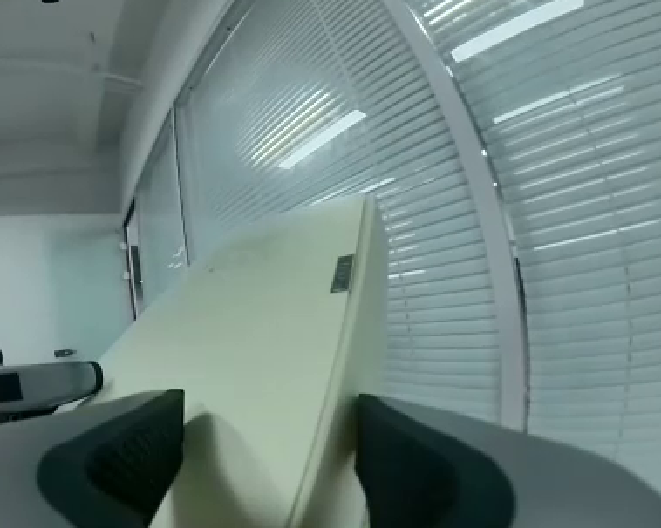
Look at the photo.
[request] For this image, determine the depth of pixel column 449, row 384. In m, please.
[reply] 0.426 m
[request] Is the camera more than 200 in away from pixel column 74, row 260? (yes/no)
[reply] no
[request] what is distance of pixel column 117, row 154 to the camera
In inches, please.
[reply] 96.9 in
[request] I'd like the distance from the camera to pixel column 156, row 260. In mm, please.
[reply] 1421 mm
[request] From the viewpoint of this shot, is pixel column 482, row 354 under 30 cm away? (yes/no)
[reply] no
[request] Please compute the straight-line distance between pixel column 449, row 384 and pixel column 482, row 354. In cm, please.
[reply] 7.7 cm
